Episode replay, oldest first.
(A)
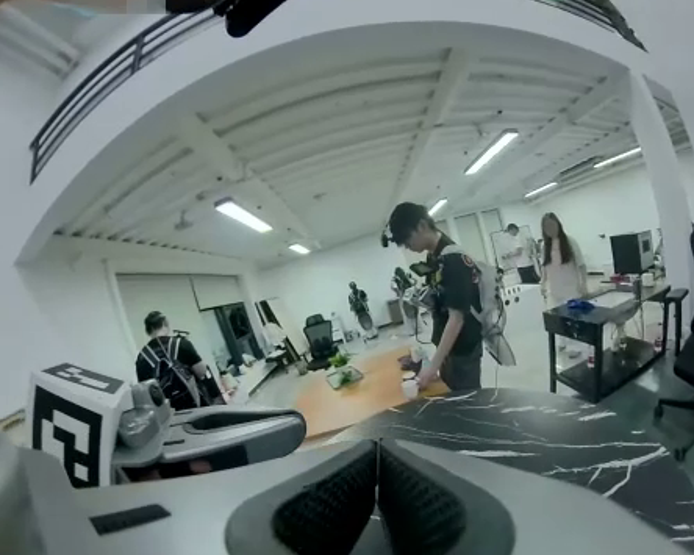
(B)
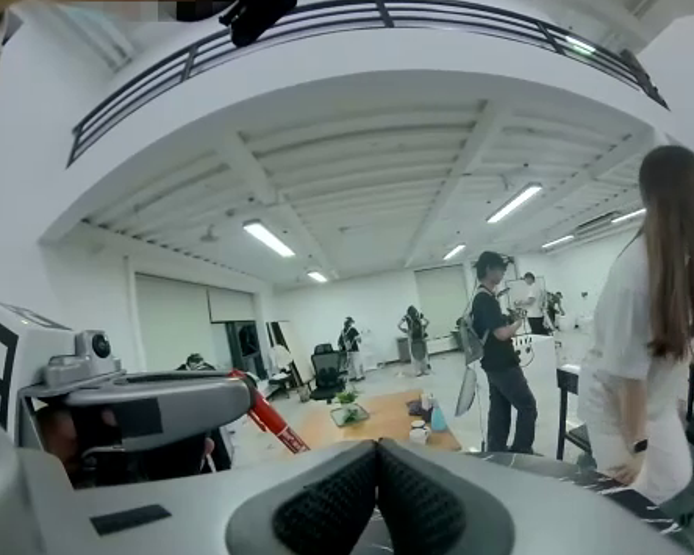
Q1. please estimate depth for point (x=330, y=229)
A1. Around 3.70 m.

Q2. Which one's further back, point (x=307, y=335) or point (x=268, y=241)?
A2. Point (x=307, y=335), I'd say.

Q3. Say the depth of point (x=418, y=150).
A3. Depth: 2.11 m.

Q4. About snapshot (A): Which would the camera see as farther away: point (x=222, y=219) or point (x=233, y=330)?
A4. It would be point (x=233, y=330).

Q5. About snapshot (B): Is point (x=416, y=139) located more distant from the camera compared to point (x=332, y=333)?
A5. no

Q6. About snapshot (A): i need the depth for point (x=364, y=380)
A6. 1.53 m, roughly.

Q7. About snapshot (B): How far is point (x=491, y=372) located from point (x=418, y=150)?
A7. I get 2.08 m.

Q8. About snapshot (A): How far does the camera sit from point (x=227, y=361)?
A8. 4.45 m.

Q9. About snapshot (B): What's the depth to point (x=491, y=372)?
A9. Its depth is about 1.52 m.

